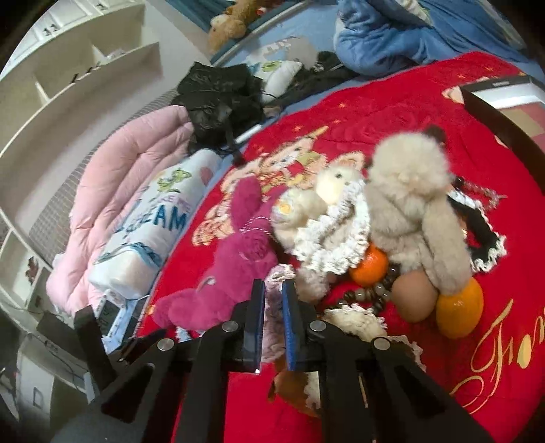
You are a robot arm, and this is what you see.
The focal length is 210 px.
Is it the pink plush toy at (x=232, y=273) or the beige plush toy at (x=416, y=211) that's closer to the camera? The beige plush toy
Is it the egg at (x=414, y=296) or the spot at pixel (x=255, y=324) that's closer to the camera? The spot at pixel (x=255, y=324)
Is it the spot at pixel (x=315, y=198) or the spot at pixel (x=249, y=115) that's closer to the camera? The spot at pixel (x=315, y=198)
